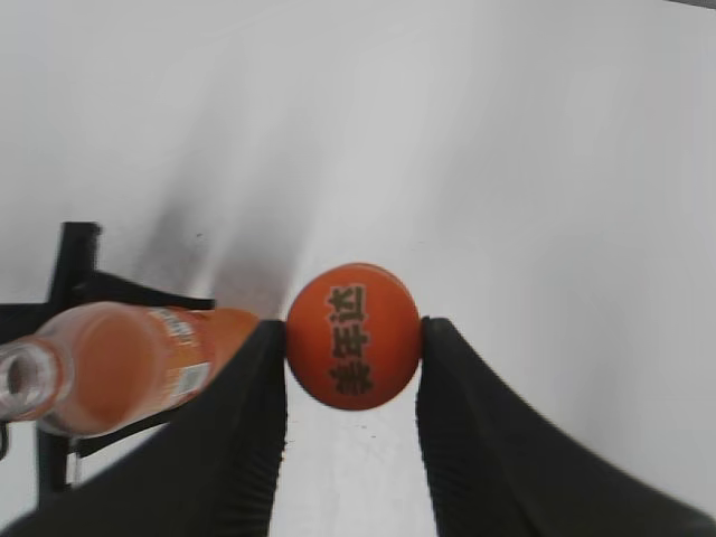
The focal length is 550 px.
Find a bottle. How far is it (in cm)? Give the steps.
Pixel: (107, 364)
Edge pixels: (129, 305), (129, 423)
Apparent size = 423 − 305 = 118 px
Actual size ≈ 5.5 cm
Depth = focal length × actual size / apparent size = 550 × 5.5 / 118 = 25.6 cm
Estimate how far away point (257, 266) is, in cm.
43.5
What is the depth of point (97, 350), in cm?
23.5
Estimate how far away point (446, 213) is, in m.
0.418
